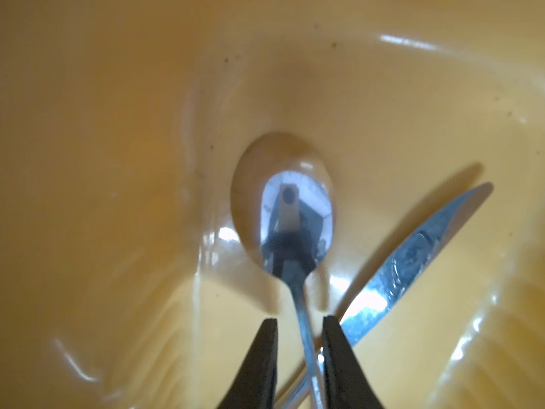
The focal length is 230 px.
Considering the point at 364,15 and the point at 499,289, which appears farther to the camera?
the point at 499,289

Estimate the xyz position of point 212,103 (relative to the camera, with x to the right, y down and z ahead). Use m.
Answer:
(-0.019, -0.030, 0.075)

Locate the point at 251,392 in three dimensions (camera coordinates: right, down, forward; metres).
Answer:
(-0.005, 0.046, 0.061)

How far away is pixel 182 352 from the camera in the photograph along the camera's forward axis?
112mm

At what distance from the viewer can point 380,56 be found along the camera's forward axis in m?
0.066

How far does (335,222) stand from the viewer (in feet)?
0.283

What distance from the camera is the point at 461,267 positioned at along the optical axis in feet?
0.300

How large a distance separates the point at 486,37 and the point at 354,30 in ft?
0.127

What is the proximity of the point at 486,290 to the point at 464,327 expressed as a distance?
2.1 centimetres

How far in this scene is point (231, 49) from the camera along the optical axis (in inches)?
2.70

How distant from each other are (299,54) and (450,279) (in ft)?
0.343

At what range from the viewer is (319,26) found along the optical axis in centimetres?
6.4

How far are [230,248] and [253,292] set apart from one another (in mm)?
23

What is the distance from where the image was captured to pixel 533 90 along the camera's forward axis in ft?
0.210

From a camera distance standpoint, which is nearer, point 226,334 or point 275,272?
point 275,272

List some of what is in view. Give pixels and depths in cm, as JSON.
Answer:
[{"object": "knife", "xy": [421, 248], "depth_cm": 8.8}]

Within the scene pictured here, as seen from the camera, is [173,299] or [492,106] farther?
[173,299]

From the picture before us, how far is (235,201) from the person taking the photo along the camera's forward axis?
86 mm
